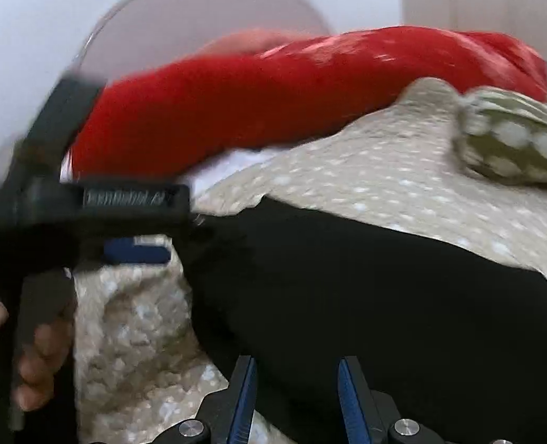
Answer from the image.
the point at [348, 95] z distance from camera: 541 millimeters
the point at [24, 158] distance from viewpoint: 124 millimeters
farthest of the point at [466, 111] and the point at [484, 398]: the point at [466, 111]
depth of the point at [314, 339]: 164 millimeters
the point at [289, 66] z distance from camera: 517 millimeters
depth of the point at [171, 107]: 455 millimeters
d(the point at [289, 66], the point at [484, 398]): 540 millimeters
